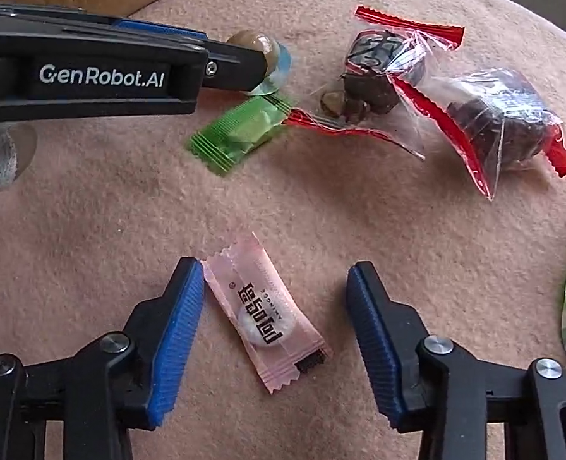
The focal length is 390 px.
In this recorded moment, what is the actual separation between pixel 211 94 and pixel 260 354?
0.372ft

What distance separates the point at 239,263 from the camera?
0.419 ft

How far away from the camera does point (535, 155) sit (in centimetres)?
13.2

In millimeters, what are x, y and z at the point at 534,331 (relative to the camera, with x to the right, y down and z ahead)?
(88, 39, 114)

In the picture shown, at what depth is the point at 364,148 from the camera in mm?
149

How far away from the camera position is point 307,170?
0.477ft

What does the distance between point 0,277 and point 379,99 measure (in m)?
0.163

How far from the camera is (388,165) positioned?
14.5cm

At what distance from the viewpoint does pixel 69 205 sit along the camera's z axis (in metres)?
0.138

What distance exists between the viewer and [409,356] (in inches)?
3.00

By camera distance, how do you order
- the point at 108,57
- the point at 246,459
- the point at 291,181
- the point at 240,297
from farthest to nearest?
the point at 291,181 → the point at 240,297 → the point at 246,459 → the point at 108,57

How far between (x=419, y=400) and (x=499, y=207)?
9.8 centimetres

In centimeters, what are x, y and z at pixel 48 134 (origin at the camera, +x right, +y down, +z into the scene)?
(-11.0, -4.1, 15.5)

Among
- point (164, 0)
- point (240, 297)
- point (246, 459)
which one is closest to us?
point (246, 459)

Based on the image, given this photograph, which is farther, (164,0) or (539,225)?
(164,0)

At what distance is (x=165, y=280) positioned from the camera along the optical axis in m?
0.126

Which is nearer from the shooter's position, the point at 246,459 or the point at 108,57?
the point at 108,57

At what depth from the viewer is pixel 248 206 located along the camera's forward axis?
139mm

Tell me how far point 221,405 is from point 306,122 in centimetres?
10.3

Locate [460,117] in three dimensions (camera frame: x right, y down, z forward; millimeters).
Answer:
(61, -36, 120)

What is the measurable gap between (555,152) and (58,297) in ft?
0.658

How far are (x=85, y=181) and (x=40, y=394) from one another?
103 mm

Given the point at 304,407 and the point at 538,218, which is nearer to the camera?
the point at 304,407
